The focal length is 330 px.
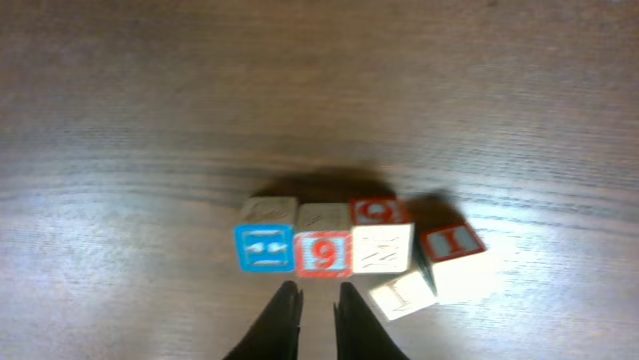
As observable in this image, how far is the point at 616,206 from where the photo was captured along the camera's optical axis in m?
0.186

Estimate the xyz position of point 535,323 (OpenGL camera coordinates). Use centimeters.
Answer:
(15.5, -10.2, -22.7)

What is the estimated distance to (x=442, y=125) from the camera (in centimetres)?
17.0

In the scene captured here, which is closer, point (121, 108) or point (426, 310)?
point (121, 108)

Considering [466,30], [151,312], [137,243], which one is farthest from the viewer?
[151,312]

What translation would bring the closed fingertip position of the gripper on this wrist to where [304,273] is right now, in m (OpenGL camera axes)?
(-0.007, -0.016, -0.081)

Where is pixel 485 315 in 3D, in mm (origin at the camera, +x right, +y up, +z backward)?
(119, -96, -226)

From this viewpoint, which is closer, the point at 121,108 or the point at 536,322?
the point at 121,108

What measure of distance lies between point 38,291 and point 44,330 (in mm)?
41

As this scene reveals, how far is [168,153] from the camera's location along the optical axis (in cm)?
18.1

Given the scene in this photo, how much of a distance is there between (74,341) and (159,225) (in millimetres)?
143

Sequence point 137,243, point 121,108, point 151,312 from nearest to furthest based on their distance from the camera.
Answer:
point 121,108 < point 137,243 < point 151,312

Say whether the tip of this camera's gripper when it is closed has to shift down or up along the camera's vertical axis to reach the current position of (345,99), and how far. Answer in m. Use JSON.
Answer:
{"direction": "up", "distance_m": 0.075}

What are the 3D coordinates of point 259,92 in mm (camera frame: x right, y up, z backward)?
(-29, 44, -166)

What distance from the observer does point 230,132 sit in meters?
0.175

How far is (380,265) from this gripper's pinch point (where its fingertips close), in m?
0.085

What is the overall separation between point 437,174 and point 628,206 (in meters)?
0.114

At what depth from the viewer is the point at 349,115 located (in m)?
0.169

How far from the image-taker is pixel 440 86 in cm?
16.1

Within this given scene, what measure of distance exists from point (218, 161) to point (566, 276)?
23.2 cm

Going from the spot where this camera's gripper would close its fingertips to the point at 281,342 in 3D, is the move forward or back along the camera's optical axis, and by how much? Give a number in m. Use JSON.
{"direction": "back", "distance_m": 0.033}

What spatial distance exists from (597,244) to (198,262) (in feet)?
0.828

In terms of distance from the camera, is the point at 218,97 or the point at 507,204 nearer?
the point at 218,97

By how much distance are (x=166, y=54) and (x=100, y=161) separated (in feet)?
0.250

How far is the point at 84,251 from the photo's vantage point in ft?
0.699

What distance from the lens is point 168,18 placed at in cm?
15.2

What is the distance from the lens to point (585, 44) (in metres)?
0.151
